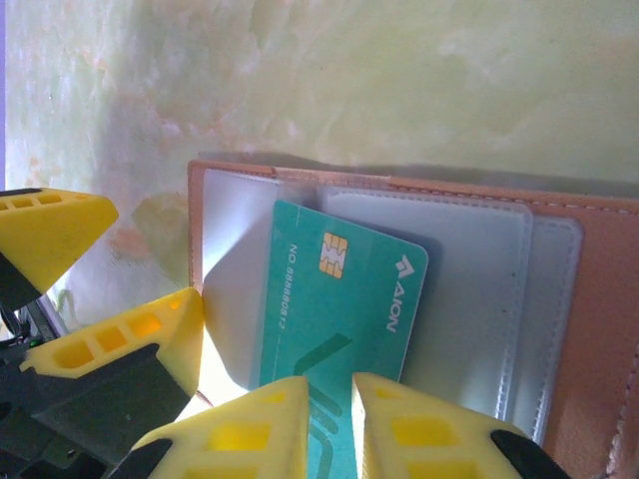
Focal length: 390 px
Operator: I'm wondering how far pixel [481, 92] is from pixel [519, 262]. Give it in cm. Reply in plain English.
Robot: A straight line from pixel [519, 262] to pixel [481, 92] would be 4.0 centimeters long.
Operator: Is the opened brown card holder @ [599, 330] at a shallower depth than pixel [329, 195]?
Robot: Yep.
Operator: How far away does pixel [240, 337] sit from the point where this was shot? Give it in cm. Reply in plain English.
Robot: The distance from the camera to pixel [240, 337] is 15.1 centimeters.
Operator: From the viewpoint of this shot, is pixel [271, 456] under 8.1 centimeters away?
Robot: Yep.
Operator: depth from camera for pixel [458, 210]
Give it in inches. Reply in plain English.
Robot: The depth of pixel [458, 210] is 3.6 inches.
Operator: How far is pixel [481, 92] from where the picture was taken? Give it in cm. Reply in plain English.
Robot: Pixel [481, 92] has a depth from the camera of 8.8 centimeters.
